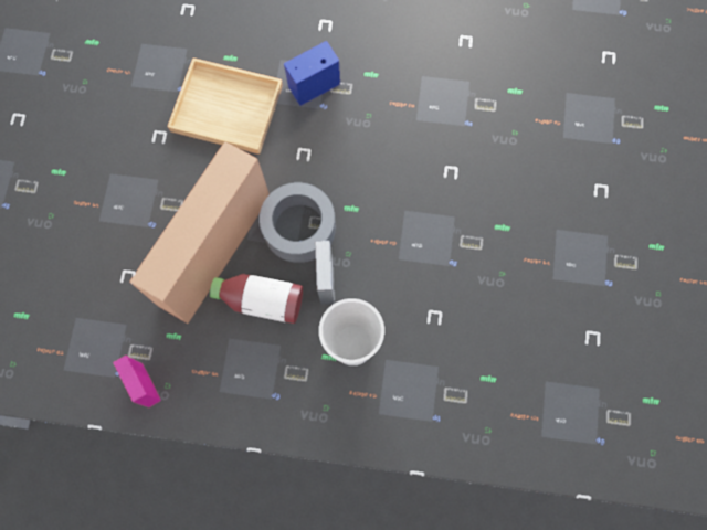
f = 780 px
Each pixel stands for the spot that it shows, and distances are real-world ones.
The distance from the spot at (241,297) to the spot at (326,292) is 12.7 cm.
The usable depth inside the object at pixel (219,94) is 1.5 cm.
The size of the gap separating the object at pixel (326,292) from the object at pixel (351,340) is 2.8 cm.
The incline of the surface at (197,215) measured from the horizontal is 0°.
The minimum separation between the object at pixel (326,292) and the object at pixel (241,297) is 2.5 cm.
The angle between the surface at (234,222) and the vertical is 0°.
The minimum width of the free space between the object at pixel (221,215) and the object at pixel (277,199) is 1.1 cm.
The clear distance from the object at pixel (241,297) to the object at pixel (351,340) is 5.6 cm.
